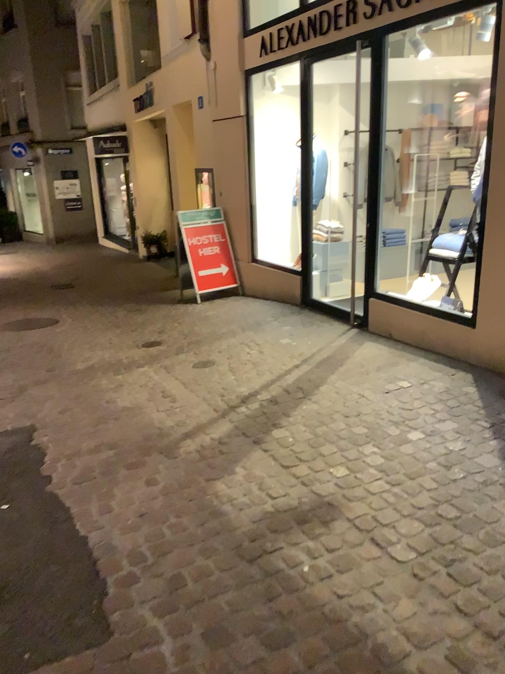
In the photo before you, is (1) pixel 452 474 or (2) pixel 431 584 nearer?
(2) pixel 431 584

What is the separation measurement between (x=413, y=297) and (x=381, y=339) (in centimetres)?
45

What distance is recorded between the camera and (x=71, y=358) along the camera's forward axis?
4969mm

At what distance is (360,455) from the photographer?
2.91m

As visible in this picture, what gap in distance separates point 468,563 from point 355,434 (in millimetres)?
1163

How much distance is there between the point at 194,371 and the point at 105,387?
27.2 inches

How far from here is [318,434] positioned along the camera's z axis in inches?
126

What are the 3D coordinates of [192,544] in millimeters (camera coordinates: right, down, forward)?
(-239, 866, 2252)

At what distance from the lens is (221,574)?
207cm

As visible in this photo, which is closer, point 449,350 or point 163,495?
point 163,495

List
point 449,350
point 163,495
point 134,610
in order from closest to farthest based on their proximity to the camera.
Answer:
point 134,610 < point 163,495 < point 449,350

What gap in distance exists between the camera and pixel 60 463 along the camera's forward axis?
301 cm

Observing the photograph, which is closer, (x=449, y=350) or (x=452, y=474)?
(x=452, y=474)

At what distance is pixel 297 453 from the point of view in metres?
2.99

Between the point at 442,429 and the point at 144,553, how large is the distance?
1.80 metres

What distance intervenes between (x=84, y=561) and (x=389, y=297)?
3.53 metres

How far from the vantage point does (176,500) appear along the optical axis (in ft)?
8.51

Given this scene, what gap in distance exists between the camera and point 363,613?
184cm

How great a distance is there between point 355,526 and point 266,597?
544mm

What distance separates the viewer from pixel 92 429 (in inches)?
135

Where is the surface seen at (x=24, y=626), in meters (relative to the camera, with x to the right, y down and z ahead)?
(-0.76, 0.99, 1.87)

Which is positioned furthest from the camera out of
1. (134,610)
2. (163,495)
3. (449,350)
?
(449,350)

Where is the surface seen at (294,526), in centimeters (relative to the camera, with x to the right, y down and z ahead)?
(18, 82, 234)
